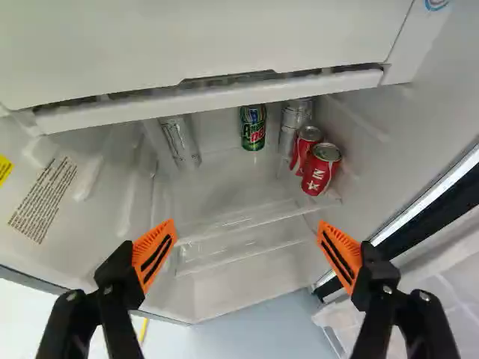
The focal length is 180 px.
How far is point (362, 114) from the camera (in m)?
0.281
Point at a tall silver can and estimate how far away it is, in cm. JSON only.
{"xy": [175, 126], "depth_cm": 35.1}
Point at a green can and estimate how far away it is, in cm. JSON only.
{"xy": [253, 115], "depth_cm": 41.1}
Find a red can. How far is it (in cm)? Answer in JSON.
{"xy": [323, 161], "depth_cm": 31.9}
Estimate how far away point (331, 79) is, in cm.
18.3
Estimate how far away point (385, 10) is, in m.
0.141
